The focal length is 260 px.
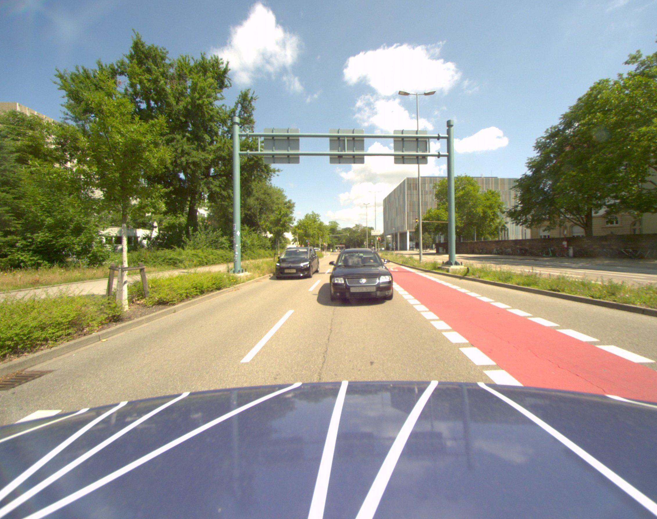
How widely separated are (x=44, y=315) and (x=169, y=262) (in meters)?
13.7

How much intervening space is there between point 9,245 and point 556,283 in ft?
72.8

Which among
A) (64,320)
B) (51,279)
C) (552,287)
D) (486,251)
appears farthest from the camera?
(486,251)

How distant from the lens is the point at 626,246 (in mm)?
22658

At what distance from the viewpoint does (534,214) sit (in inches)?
1217

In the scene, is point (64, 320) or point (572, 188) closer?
point (64, 320)

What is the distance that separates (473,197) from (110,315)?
168 feet

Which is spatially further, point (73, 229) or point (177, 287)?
point (73, 229)

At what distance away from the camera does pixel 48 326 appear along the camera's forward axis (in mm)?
4651

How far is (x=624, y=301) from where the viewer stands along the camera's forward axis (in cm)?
557

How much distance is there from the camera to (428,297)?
8002 millimetres

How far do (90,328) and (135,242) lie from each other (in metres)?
29.3

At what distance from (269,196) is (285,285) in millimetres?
27416

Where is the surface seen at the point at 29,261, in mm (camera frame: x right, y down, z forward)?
(-13358, 79, 12849)

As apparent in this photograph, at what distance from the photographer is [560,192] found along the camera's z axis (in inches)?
862

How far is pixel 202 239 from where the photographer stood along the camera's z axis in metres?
21.7

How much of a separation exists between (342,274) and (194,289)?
4778mm

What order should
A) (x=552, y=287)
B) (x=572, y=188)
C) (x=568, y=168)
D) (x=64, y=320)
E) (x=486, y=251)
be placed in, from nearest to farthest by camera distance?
(x=64, y=320) < (x=552, y=287) < (x=572, y=188) < (x=568, y=168) < (x=486, y=251)

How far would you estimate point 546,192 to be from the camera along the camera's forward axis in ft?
84.3

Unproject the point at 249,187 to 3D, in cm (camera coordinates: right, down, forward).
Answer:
(-800, -742, 2772)

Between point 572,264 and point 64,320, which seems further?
point 572,264

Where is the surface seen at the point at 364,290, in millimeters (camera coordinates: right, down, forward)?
(929, 764, 6533)

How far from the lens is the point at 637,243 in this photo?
2185 cm
